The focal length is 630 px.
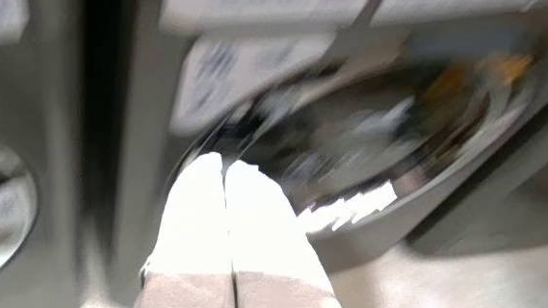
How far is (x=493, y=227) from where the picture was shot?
57.02 inches

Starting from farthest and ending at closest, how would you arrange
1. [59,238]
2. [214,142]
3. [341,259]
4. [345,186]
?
[341,259], [345,186], [59,238], [214,142]

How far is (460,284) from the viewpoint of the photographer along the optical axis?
5.224ft

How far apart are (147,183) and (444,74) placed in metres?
0.387

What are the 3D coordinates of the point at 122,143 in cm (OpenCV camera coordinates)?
(-18.0, -1.3, 74.2)

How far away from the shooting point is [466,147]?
108.1cm

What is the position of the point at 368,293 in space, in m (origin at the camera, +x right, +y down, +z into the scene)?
(0.216, 0.326, 1.513)

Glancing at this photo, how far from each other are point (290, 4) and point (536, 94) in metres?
0.545

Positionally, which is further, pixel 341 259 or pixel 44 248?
pixel 341 259

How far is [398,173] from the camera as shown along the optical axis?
107.0 cm

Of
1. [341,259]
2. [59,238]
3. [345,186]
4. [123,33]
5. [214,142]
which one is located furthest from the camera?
[341,259]

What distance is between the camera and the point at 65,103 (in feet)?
2.076

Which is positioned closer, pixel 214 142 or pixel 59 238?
pixel 214 142

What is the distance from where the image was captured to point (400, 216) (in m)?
1.267

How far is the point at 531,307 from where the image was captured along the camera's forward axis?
1610 millimetres

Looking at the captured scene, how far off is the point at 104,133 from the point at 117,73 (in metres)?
0.133

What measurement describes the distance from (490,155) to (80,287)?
796mm

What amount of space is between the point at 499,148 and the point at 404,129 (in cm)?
37.1

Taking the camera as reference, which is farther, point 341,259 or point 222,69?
point 341,259

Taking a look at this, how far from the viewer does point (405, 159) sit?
3.401 feet

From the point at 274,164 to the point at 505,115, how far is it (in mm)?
374

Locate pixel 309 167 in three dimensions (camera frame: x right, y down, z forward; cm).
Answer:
(4.8, 2.1, 93.4)

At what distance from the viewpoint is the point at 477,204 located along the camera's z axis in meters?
1.342
